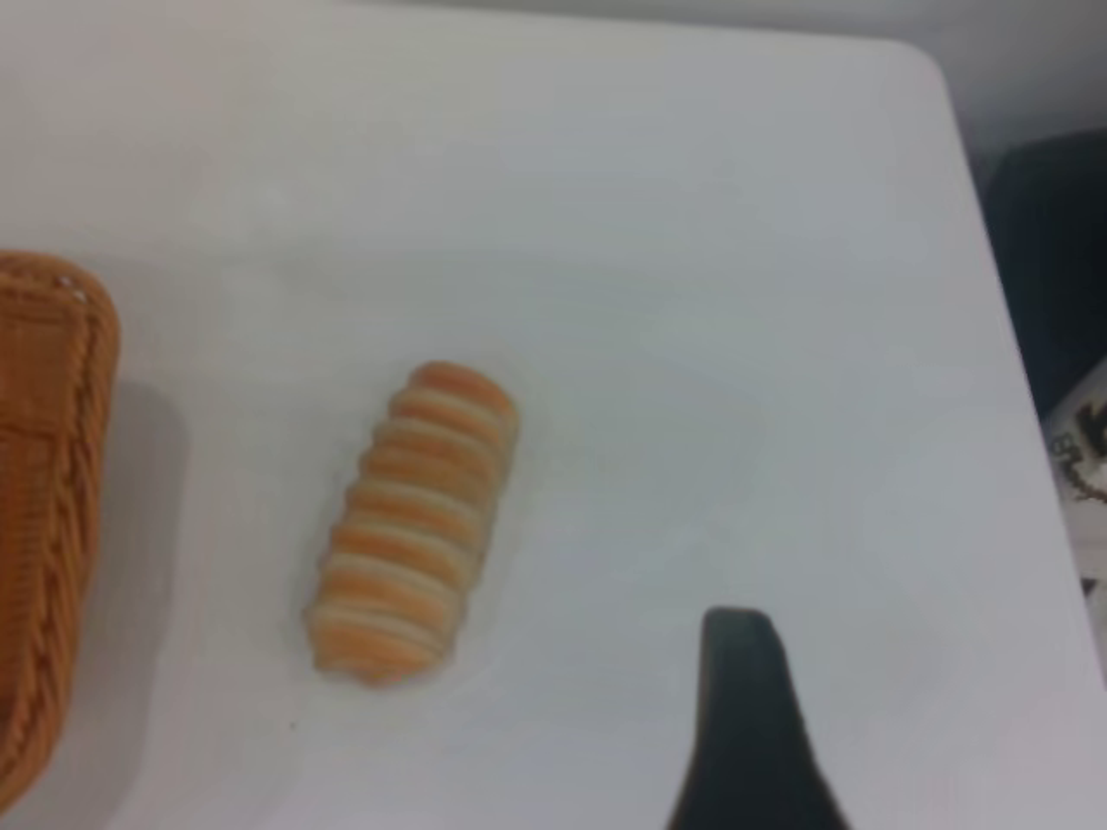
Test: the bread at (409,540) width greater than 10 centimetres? No.
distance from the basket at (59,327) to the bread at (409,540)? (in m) 0.158 metres.
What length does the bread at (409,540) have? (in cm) 14.1 centimetres.
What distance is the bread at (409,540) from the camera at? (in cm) 42.5 centimetres.
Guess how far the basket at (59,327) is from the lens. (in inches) 16.2 inches.
